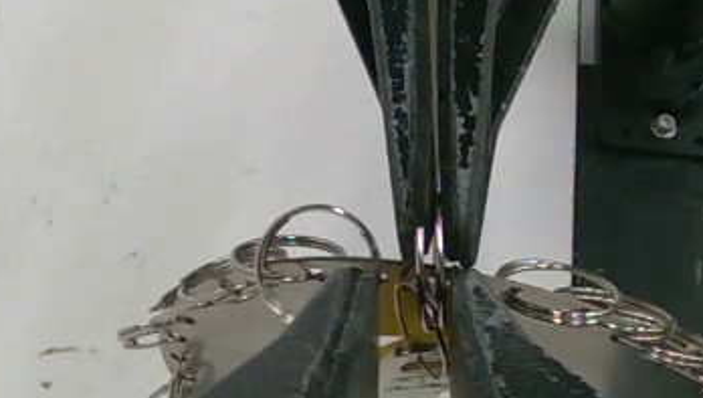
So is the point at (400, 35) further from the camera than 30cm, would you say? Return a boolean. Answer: False
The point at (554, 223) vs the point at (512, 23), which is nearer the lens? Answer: Looks like the point at (512, 23).
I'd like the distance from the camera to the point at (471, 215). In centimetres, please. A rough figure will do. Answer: Somewhere near 14cm.
